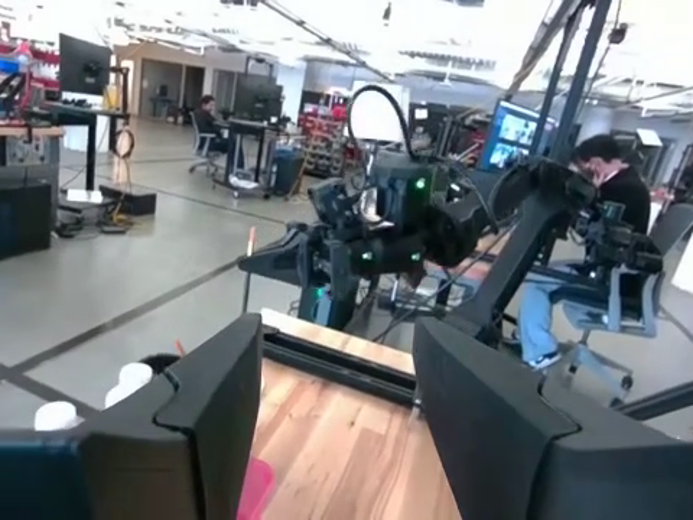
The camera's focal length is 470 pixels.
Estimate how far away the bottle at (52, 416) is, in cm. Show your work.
True size ≈ 3.1 cm
Opposite edges: (35, 416), (77, 416)
Size in the image = 77 - 35 = 42 px
Distance from the camera = focal length · true size / size in the image = 470 · 3.1 / 42 = 34.7 cm
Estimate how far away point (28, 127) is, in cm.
322.3
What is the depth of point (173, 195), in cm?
559.9
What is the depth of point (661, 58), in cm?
450.0
